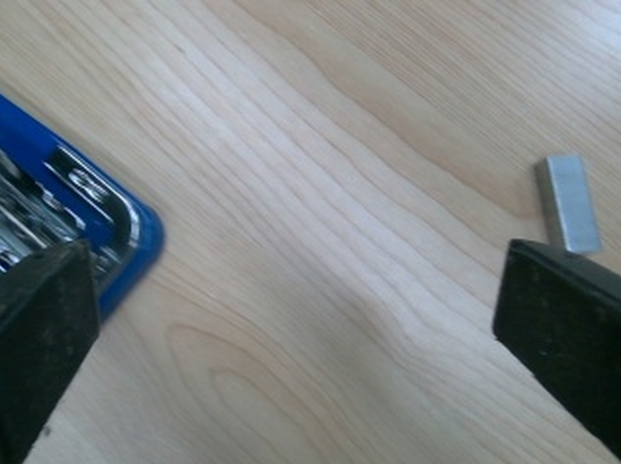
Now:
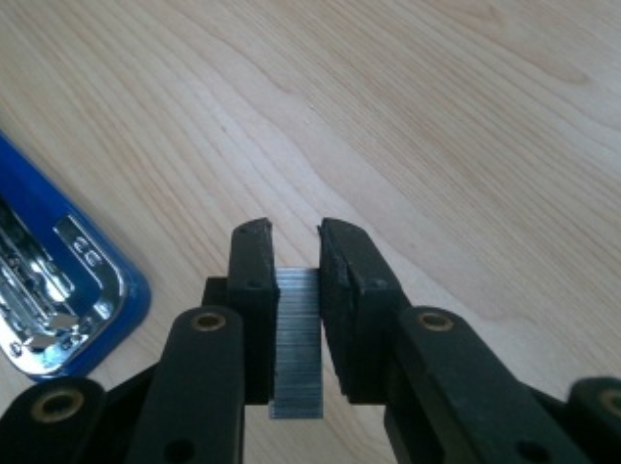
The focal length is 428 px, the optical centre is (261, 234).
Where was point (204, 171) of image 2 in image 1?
[207, 90]
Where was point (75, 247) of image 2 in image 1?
[73, 181]
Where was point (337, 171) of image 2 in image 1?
[353, 79]
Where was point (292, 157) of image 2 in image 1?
[303, 68]
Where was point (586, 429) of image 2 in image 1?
on the gripper
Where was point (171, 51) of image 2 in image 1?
out of view
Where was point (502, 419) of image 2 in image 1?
on the gripper
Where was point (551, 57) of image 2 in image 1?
out of view
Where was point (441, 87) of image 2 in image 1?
out of view
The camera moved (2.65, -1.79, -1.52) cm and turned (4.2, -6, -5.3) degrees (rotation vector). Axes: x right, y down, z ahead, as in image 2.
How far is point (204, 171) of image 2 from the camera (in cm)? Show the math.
In image 1: (207, 90)
Lens distortion: small
Corrected for the turn = (207, 90) rotated by (-4.2, 6, 5.3) degrees = (264, 123)
Disparity in x = 264 - 204 = 60 px
Pixels from centre = 264 - 261 = 3 px
Depth = (focal length · move right - pixels from centre · move ahead) / disparity = (428 · 2.65 - 3 · (-1.52)) / 60 = (1134.2 - (-4.56)) / 60 = 1138.76 / 60 = 19.0 cm
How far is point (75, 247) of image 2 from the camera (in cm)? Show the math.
In image 1: (73, 181)
Lens distortion: small
Corrected for the turn = (73, 181) rotated by (-4.2, 6, 5.3) degrees = (129, 200)
Disparity in x = 129 - 75 = 54 px
Pixels from centre = 129 - 261 = -132 px
Depth = (focal length · move right - pixels from centre · move ahead) / disparity = (428 · 2.65 - (-132) · (-1.52)) / 54 = (1134.2 - 200.64) / 54 = 933.56 / 54 = 17.3 cm
